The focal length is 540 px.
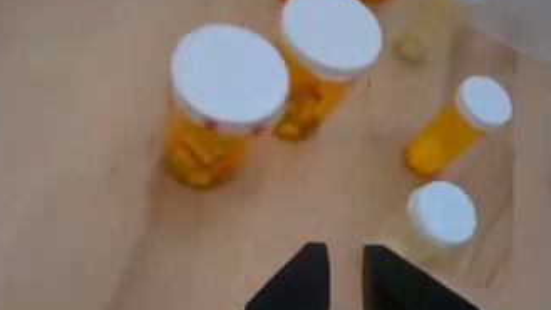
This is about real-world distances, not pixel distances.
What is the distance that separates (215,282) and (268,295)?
0.16 metres

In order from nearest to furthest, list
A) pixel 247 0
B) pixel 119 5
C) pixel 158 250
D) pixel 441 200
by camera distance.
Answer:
1. pixel 441 200
2. pixel 158 250
3. pixel 119 5
4. pixel 247 0

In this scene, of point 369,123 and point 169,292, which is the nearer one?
point 169,292

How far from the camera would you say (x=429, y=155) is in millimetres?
280

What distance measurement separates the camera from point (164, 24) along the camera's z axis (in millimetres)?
294

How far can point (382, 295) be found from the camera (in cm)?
8.5

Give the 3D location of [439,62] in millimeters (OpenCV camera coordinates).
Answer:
(104, -58, 341)

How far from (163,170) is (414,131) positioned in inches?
5.67

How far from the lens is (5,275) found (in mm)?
215

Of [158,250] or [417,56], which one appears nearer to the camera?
[158,250]

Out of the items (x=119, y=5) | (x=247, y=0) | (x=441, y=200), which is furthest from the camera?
(x=247, y=0)

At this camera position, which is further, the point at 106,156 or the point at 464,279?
the point at 464,279

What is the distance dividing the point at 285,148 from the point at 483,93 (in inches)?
3.92

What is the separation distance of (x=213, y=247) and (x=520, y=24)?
0.26 meters

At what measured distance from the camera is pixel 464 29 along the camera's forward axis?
363 millimetres

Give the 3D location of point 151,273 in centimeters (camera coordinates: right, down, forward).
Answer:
(-5.2, 5.1, 23.1)

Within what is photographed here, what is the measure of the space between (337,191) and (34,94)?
151mm

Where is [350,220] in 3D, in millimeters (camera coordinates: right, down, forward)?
(38, 33, 270)

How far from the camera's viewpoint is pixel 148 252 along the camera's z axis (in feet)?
0.77

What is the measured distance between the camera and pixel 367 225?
271 millimetres

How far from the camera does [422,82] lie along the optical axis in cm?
32.9

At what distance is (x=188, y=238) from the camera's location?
242mm
